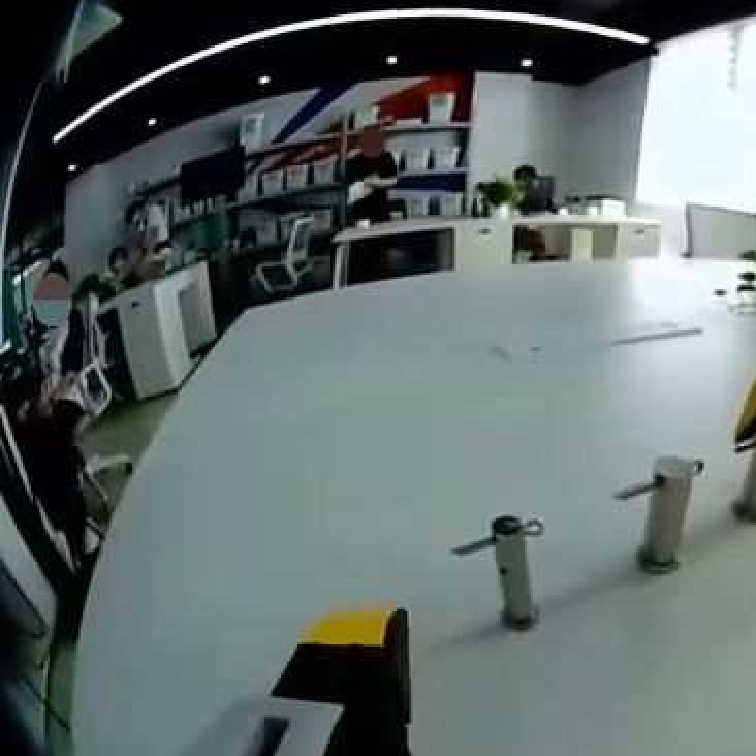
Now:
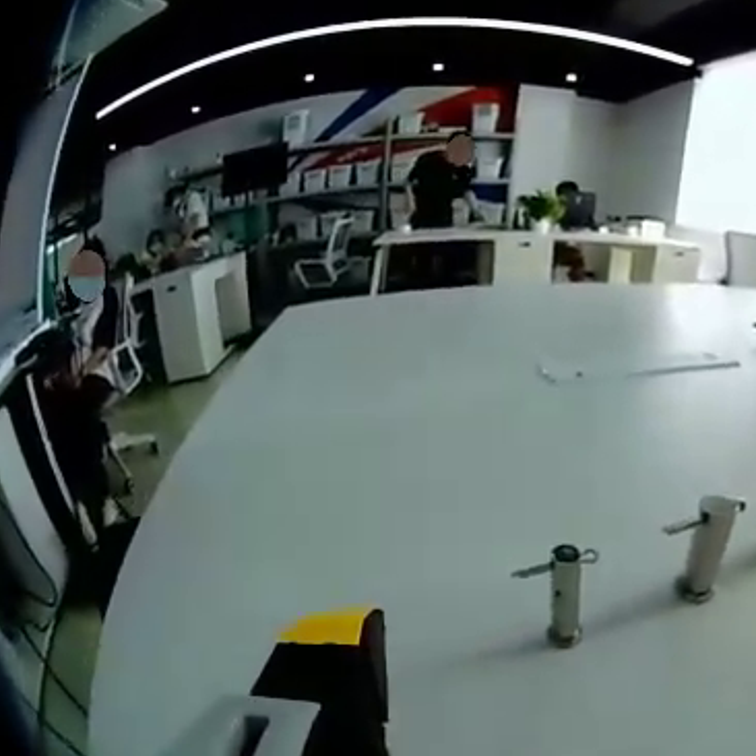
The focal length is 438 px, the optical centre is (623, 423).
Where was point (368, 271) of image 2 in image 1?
[329, 269]
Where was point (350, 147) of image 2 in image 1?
[306, 147]
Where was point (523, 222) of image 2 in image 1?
[482, 209]
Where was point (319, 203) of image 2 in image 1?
[277, 205]
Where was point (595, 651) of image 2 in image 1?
[555, 632]
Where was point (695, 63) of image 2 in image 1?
[651, 41]
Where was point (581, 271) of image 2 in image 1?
[543, 255]
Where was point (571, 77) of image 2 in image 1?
[526, 62]
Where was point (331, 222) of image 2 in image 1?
[290, 223]
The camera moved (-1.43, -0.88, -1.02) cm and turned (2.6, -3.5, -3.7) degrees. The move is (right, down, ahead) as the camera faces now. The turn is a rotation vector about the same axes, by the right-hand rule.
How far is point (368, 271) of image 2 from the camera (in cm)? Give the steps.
Same point in image 1: (329, 269)
Lens distortion: too large to triangulate
Depth ~ 338.3 cm
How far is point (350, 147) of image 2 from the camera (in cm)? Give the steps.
Same point in image 1: (306, 147)
Lens distortion: too large to triangulate
Depth ~ 358.7 cm
